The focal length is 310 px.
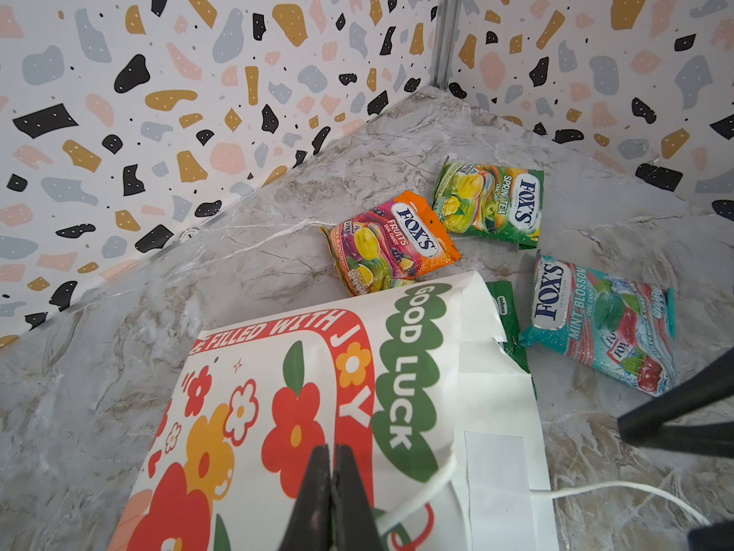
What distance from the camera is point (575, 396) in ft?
1.14

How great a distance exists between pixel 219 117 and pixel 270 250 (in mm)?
205

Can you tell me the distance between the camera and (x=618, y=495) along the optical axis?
0.985 feet

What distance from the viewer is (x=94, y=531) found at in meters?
0.28

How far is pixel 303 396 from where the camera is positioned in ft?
0.42

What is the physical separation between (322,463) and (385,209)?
40.5 centimetres

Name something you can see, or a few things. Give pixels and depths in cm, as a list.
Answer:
- orange-pink packet (397, 243): 42.5 cm

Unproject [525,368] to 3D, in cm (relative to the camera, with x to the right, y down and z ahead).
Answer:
(17.5, 9.8, 36.0)

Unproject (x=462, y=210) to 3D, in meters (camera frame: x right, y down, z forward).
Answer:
(0.131, -0.083, 0.453)

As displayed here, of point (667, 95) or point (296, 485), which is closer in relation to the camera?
point (296, 485)

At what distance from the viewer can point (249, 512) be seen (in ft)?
0.37

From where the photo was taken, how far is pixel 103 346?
1.266ft

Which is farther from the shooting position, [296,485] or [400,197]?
[400,197]

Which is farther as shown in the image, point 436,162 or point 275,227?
point 436,162

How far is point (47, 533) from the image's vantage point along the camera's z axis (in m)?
0.27

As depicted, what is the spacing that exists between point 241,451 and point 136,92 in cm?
44.8

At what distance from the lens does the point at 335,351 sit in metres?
0.13

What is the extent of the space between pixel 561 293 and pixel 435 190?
0.701ft
